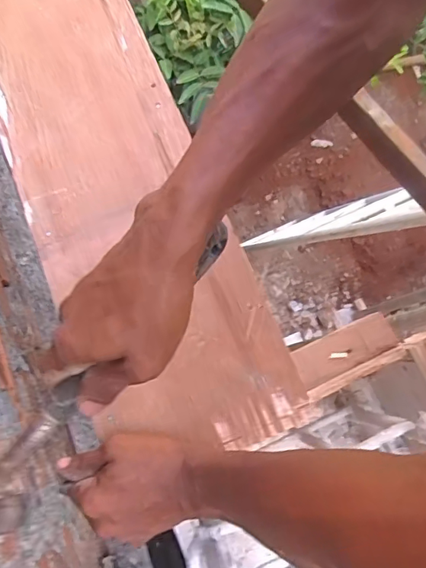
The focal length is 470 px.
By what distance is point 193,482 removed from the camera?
35.3cm

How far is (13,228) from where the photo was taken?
793 mm

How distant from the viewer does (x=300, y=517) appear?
22.6 centimetres

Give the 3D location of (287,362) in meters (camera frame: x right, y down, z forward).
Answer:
(0.064, 0.066, 0.432)

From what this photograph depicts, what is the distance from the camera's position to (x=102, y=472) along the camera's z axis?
0.370 meters

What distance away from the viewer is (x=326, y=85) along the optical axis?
0.784 ft

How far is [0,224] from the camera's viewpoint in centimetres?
77.3

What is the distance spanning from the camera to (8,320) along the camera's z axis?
0.633 m

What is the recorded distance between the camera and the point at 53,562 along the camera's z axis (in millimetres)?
470

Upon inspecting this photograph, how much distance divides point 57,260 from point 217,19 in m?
1.598

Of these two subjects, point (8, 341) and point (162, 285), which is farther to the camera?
point (8, 341)

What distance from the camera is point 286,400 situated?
1.383 ft

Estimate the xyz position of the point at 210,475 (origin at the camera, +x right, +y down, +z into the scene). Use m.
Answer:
(-0.003, 0.131, 0.345)

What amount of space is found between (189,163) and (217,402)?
23.8 centimetres

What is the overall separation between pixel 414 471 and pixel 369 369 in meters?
0.309

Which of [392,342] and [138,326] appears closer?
[138,326]

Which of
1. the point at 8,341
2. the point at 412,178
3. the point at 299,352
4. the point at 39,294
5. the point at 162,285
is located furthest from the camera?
the point at 39,294

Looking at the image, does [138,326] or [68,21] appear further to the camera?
[68,21]

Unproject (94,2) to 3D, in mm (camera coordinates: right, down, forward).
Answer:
(-129, -306, 475)

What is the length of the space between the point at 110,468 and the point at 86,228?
0.207 metres

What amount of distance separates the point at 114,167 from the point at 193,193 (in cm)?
24.0

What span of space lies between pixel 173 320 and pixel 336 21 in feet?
0.561

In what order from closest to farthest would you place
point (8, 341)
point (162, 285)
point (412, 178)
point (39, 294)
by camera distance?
point (162, 285), point (412, 178), point (8, 341), point (39, 294)
